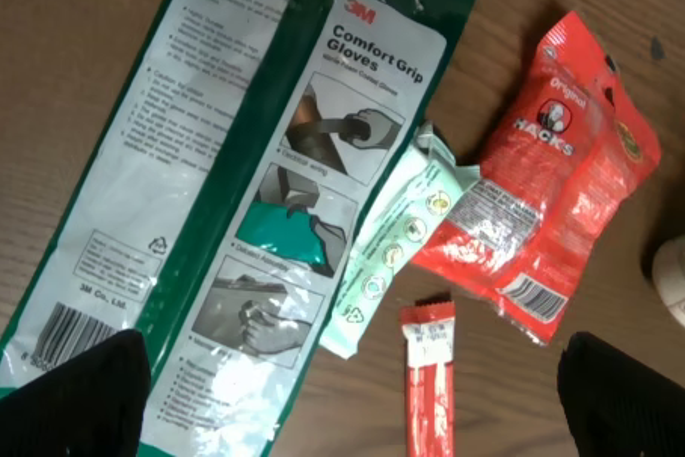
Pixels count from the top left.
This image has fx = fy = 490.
fingers to the green glove pack at (294, 58) forward along the tool axis: 6.4 inches.
finger alignment to the green glove pack at (294, 58): 1.0 inches left; 1.0 inches up.
TCP lateral offset to the red snack bag at (569, 156): 4.6 inches right.
fingertip approach distance the red snack bag at (569, 156): 6.8 inches.
